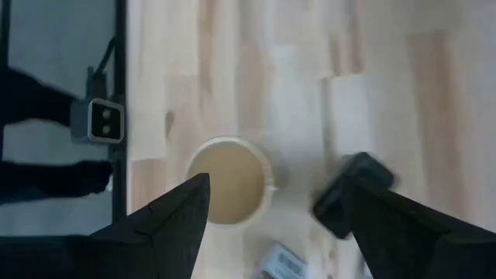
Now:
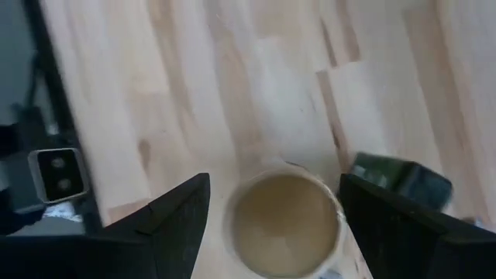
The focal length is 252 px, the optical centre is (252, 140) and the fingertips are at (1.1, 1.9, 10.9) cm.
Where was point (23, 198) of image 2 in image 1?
[78, 132]
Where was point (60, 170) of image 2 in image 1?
[106, 120]
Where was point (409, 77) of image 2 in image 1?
[406, 93]
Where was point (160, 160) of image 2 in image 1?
[180, 129]
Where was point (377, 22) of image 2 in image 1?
[383, 42]
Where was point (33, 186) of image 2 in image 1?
[86, 124]
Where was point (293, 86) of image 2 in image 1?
[297, 88]
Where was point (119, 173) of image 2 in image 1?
[148, 134]
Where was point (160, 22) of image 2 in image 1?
[204, 24]
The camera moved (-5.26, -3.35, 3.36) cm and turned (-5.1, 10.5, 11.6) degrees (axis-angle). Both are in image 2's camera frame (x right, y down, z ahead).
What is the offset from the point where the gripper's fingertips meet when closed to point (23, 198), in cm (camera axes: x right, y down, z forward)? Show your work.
Same point in image 1: (78, 132)
Lens distortion: small
With the camera's turn undone = (78, 132) rotated by (5.1, -10.5, -11.6) degrees = (-1, 153)
Disparity in y = 153 − 198 = -45 px
Pixels from centre = 153 − 140 = 13 px
Depth = (focal length × move down − pixels from centre × move ahead) ÷ disparity = (252 × (-3.35) − 13 × 3.36) ÷ (-45) = (-844.2 − 43.68) ÷ (-45) = -887.88 ÷ (-45) = 19.7 cm
Right of the camera ≈ -18.1 cm
Down from the camera ≈ 4.5 cm
From the fingertips = (right, down, depth) − fingertips = (-18.1, 4.5, 19.7) − (1.1, 1.9, 10.9) = (-19.2, 2.6, 8.8) cm
Between the fingers? no
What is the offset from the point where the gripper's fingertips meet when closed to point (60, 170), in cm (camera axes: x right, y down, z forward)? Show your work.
Same point in image 1: (106, 120)
Lens distortion: small
With the camera's turn undone = (106, 120) rotated by (5.1, -10.5, -11.6) degrees = (31, 132)
Disparity in y = 132 − 170 = -38 px
Pixels from centre = 132 − 140 = -8 px
Depth = (focal length × move down − pixels from centre × move ahead) ÷ disparity = (252 × (-3.35) − (-8) × 3.36) ÷ (-38) = (-844.2 − (-26.88)) ÷ (-38) = -817.32 ÷ (-38) = 21.5 cm
Right of the camera ≈ -16.6 cm
Down from the camera ≈ 2.6 cm
From the fingertips = (right, down, depth) − fingertips = (-16.6, 2.6, 21.5) − (1.1, 1.9, 10.9) = (-17.7, 0.7, 10.6) cm
Between the fingers? no
